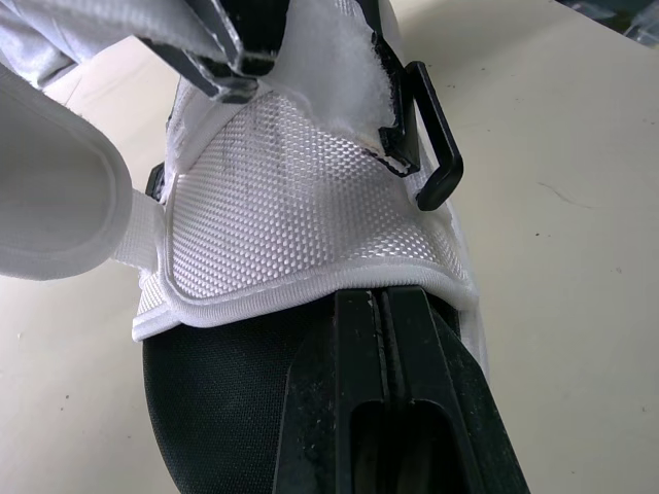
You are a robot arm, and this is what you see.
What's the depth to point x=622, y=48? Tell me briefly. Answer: The distance from the camera to point x=622, y=48 is 16.5 centimetres.
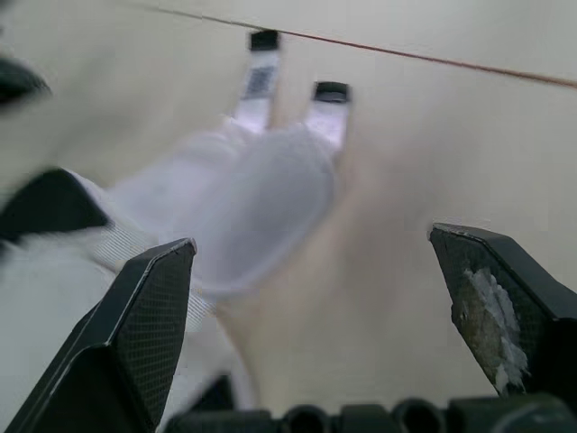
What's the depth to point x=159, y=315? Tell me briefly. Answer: The distance from the camera to point x=159, y=315 is 7.5 centimetres.
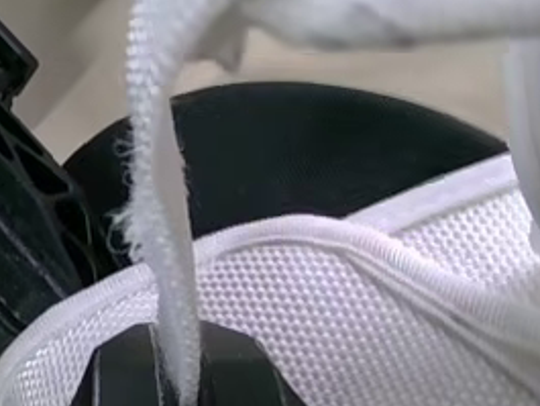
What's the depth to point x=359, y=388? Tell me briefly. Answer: The distance from the camera to point x=359, y=388 is 10.4 centimetres.
